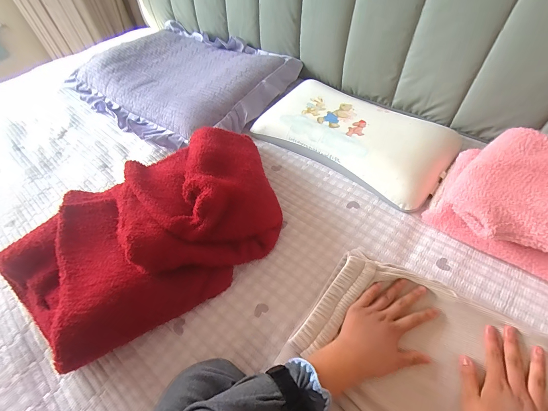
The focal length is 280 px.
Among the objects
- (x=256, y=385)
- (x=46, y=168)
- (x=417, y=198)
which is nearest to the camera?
(x=256, y=385)

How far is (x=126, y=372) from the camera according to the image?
0.453 m

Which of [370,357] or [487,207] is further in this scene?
[487,207]

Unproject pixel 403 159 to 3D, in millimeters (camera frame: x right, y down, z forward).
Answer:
(276, -97, 589)

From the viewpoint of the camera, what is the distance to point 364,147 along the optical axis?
627 mm

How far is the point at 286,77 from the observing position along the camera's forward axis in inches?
34.00

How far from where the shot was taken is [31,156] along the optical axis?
0.801 meters

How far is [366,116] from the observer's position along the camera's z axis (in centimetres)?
70.2

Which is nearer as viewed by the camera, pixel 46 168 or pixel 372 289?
pixel 372 289

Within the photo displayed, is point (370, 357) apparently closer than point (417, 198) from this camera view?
Yes

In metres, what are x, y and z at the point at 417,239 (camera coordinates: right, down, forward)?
(0.284, 0.068, 0.544)

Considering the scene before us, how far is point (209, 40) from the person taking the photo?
102.8cm

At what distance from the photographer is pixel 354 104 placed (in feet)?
2.403

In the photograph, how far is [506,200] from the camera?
45.4 centimetres

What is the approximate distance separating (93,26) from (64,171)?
1301 millimetres

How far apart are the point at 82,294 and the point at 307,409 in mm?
356

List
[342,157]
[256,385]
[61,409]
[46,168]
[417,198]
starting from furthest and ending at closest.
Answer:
[46,168] → [342,157] → [417,198] → [61,409] → [256,385]

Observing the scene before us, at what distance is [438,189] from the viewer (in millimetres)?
588

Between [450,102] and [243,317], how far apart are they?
687 mm

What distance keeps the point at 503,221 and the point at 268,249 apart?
39.9 cm

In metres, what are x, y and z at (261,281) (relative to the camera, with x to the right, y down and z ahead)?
(-0.025, 0.146, 0.531)

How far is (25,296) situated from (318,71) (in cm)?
90.2

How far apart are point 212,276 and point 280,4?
30.98 inches
